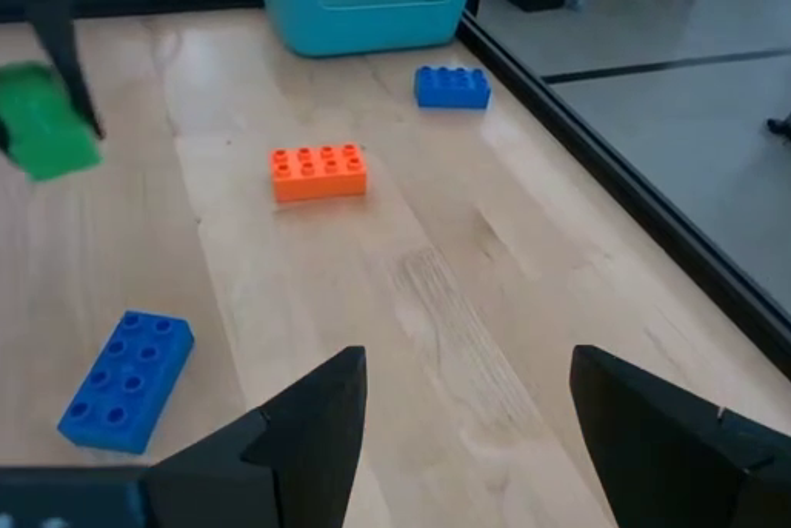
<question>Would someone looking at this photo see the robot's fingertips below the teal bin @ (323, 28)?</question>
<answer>Yes.</answer>
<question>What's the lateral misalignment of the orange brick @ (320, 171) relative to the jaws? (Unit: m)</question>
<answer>0.077 meters left.</answer>
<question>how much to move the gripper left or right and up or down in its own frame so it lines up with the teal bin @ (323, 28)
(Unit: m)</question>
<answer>0.096 meters left, then 0.110 meters up.</answer>
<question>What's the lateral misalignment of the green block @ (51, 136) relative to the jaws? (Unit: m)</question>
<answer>0.173 meters left.</answer>
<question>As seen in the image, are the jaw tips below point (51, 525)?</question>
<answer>No.</answer>
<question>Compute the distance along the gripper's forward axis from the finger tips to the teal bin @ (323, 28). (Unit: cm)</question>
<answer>Around 38.3 centimeters.</answer>
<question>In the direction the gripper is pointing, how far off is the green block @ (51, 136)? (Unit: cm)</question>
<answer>Around 12.9 centimeters.</answer>
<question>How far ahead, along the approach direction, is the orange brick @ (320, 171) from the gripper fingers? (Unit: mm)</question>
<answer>Around 238 millimeters.</answer>
